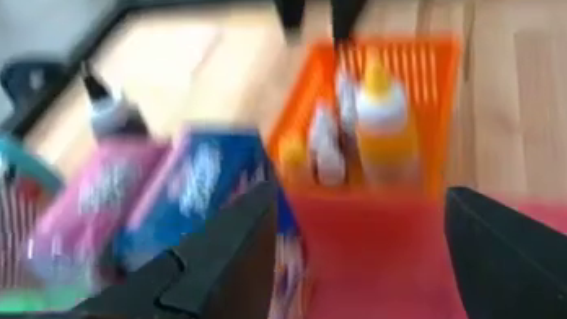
Comparing the spot at (540, 59) with the spot at (189, 249), the object at greater depth is the spot at (540, 59).
Of the spot at (41, 82) and the spot at (287, 249), the camera is closer to the spot at (287, 249).
Measured from the camera, the farther of the spot at (137, 227) and the spot at (406, 284) is the spot at (406, 284).
As the crow flies, the spot at (362, 74) to the spot at (41, 82) is 35.2 centimeters.
By my estimate, the spot at (362, 74) is 40.1 centimeters from the camera.
